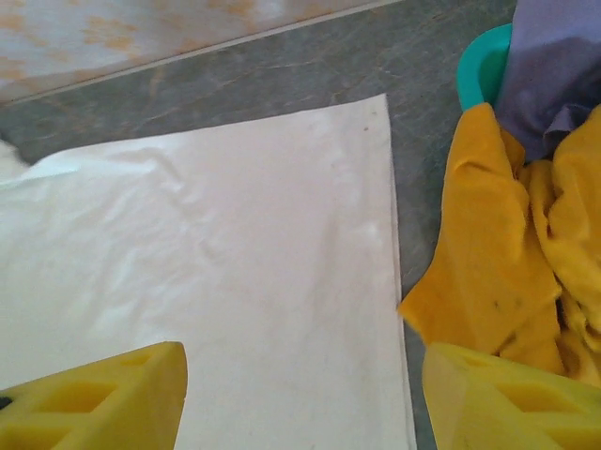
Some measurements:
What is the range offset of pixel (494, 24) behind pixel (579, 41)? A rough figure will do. Roughly 123 millimetres.
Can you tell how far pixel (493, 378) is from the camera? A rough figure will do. Roughly 71 millimetres.
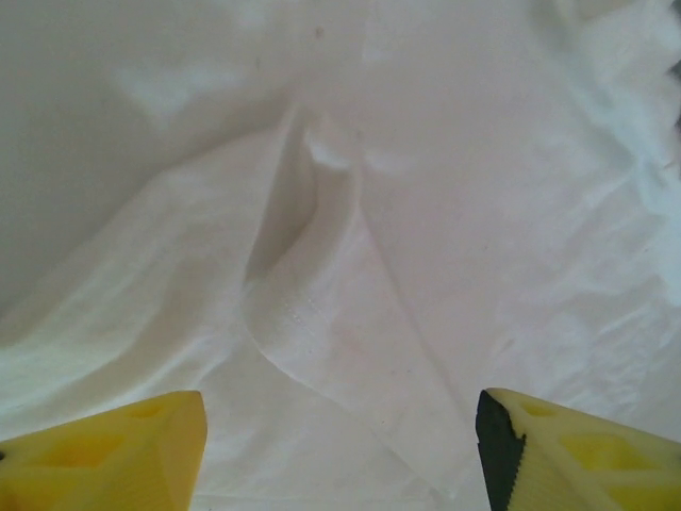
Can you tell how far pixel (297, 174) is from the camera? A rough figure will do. Roughly 127 millimetres.
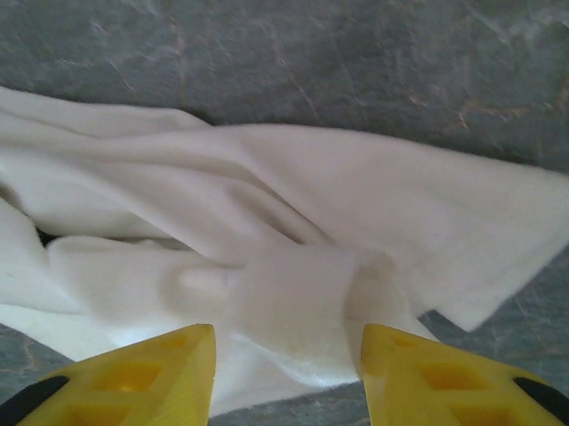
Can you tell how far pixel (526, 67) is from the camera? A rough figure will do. Roughly 114 millimetres.
